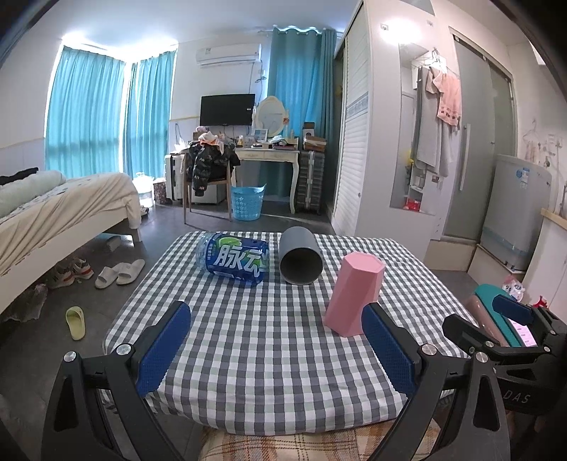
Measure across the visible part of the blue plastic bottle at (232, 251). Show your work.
Real size ≈ 6.7 cm
Edges: (228, 277), (236, 236)
Size in the image = √((236 - 228)² + (277 - 236)²) = 42 px
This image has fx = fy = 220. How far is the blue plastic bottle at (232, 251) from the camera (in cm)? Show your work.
Depth = focal length · real size / size in the image = 220 · 6.7 / 42 = 35.1 cm
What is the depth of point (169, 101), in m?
2.479
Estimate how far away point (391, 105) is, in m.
0.962
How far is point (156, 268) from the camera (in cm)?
36.2
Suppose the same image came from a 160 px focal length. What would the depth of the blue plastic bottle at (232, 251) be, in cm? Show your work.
Depth = focal length · real size / size in the image = 160 · 6.7 / 42 = 25.5 cm
